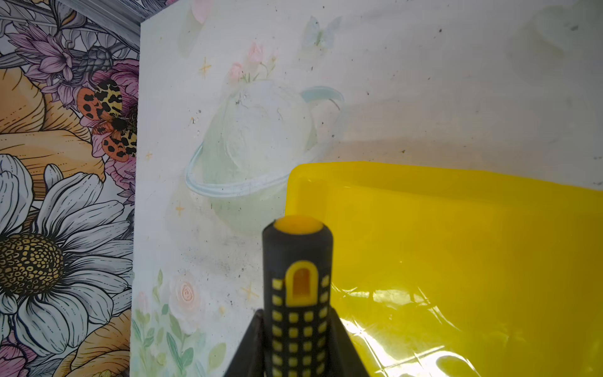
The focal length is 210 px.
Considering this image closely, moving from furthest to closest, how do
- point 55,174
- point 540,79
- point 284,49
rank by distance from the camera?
point 55,174, point 284,49, point 540,79

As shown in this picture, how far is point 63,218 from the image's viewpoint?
387mm

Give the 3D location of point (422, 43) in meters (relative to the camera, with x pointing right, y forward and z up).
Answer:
(0.120, 0.201, 0.133)

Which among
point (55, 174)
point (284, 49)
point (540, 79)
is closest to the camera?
point (540, 79)

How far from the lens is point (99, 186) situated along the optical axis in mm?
429

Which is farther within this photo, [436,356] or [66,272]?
[66,272]

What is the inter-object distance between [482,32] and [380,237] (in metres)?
0.185

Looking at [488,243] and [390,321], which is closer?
[488,243]

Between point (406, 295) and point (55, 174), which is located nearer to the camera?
point (406, 295)

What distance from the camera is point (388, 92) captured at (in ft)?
0.698

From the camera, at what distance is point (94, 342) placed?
0.423 meters

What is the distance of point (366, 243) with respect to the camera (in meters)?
0.218

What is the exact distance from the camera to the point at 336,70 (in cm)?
23.9

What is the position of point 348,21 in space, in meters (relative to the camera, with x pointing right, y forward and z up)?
(0.057, 0.233, 0.178)

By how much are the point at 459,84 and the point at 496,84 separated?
0.025 meters

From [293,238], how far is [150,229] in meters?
0.452

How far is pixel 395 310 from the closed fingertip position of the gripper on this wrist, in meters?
0.155

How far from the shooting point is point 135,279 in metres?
0.437

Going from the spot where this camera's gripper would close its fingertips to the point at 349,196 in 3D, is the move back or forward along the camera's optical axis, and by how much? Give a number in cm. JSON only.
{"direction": "forward", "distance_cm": 13.2}

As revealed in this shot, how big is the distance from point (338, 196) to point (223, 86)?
237 mm

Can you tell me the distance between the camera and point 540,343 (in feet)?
0.495

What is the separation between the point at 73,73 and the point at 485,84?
24.81 inches

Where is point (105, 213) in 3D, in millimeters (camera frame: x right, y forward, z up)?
(-397, 438, -37)

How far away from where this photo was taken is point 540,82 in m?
0.160

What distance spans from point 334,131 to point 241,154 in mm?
138

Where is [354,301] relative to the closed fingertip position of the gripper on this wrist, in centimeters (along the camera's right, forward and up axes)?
(6.0, 12.9, -5.6)

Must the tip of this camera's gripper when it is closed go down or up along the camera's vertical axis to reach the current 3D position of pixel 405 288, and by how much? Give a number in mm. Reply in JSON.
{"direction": "down", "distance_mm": 33}
